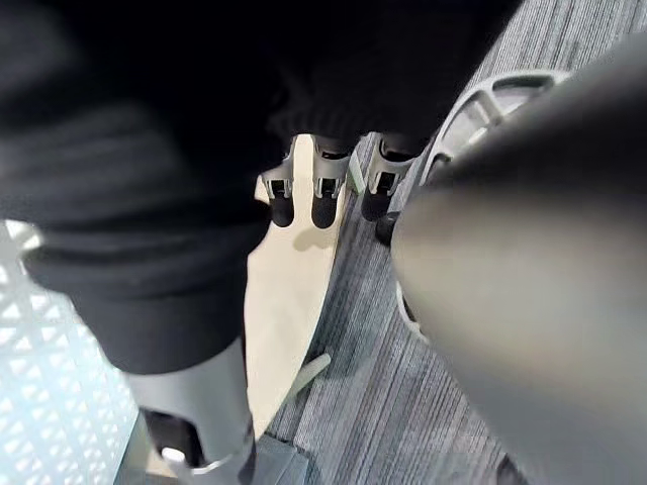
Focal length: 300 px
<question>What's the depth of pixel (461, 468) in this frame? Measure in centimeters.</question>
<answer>It's about 51.8cm away.</answer>
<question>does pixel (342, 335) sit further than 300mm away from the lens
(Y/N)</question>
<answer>Y</answer>
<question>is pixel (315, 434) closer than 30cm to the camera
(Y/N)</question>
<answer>N</answer>
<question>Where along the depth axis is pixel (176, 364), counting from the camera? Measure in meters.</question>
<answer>0.060m from the camera.</answer>
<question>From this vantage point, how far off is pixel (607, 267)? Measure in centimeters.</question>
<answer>3.3cm or so.</answer>
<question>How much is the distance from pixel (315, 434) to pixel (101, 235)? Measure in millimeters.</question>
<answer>I get 637mm.</answer>
